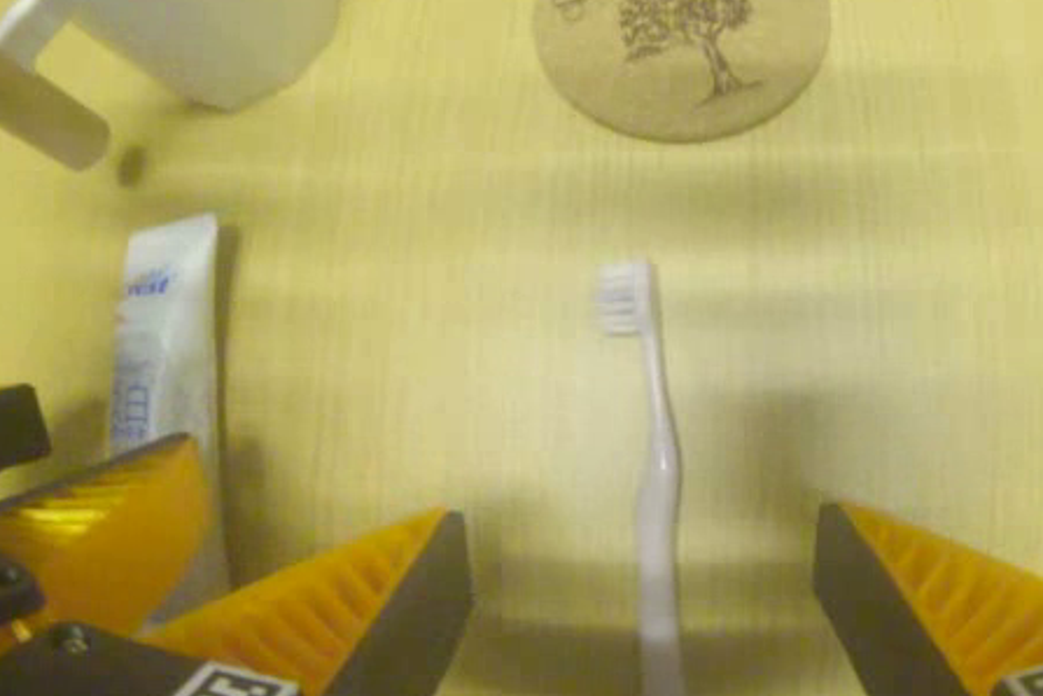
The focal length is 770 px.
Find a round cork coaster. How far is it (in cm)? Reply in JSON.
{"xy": [677, 22], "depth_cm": 23.5}
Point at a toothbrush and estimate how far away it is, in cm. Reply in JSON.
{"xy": [624, 279], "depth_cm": 20.8}
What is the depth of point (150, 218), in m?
0.241
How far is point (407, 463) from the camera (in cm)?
20.1
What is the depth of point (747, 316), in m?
0.201
